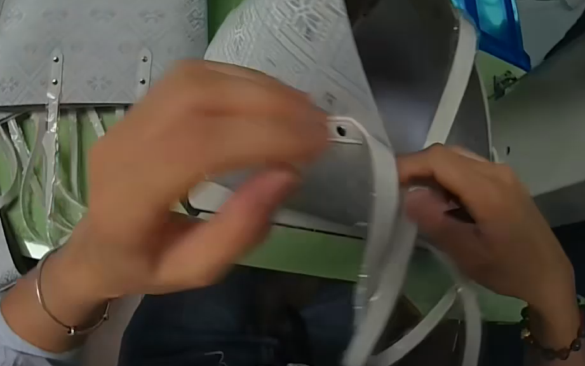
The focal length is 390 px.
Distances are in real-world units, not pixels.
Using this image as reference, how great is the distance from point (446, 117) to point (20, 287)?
34.7 centimetres

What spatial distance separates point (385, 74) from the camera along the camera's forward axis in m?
0.42

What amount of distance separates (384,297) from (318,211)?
0.18 metres

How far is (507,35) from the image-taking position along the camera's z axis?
2.811 ft

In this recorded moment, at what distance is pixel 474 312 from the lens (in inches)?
11.23

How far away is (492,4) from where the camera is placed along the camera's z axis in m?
0.87

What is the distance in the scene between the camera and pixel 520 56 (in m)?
0.85

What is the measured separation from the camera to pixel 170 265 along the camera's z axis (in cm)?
14.4

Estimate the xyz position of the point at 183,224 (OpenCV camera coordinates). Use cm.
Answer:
(-4.3, 1.6, 15.0)

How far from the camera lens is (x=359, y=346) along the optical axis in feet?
0.81

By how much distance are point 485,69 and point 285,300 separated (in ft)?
2.14

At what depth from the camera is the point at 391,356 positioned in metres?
0.30

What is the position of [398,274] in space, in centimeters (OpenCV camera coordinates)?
(6.9, 5.7, 24.2)

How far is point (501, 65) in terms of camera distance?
2.528ft

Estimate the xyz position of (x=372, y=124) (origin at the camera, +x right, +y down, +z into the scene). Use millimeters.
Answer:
(49, -36, 235)
